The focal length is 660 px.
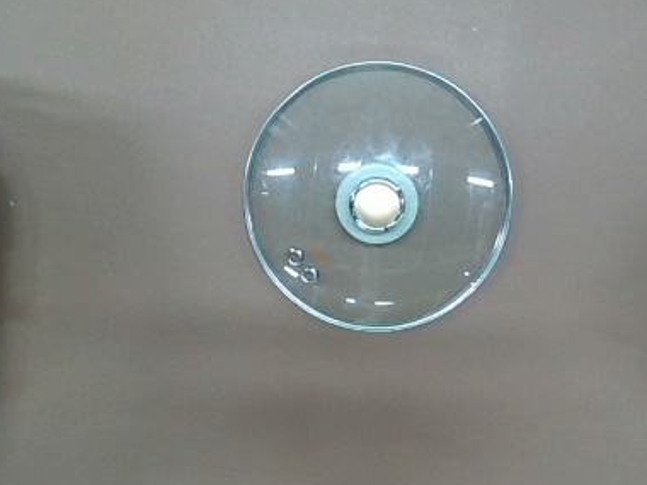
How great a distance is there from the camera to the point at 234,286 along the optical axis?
2.006 feet

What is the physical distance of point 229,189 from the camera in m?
0.602

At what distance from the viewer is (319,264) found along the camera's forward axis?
1.980 feet

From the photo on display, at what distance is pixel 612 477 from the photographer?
1.985 feet

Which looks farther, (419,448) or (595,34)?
(419,448)

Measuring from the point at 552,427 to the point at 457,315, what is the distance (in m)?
0.143

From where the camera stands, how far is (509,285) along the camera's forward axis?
0.593 m

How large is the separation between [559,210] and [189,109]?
341mm

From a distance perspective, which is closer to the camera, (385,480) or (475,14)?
(475,14)

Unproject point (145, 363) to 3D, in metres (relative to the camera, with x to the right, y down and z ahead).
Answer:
(-0.166, 0.114, 0.625)

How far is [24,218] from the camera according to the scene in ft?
2.030

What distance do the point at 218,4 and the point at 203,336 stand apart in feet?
0.971

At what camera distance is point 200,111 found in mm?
596

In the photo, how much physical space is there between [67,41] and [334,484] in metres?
0.471

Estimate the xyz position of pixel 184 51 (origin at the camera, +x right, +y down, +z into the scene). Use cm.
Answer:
(-12.0, -16.6, 59.2)

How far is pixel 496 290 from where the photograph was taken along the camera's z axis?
1.952 feet

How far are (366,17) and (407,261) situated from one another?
216 mm

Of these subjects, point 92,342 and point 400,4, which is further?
point 92,342

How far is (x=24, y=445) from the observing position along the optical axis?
643mm

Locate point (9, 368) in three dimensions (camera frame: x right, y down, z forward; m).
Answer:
(-0.296, 0.120, 0.636)

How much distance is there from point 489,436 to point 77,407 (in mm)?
392
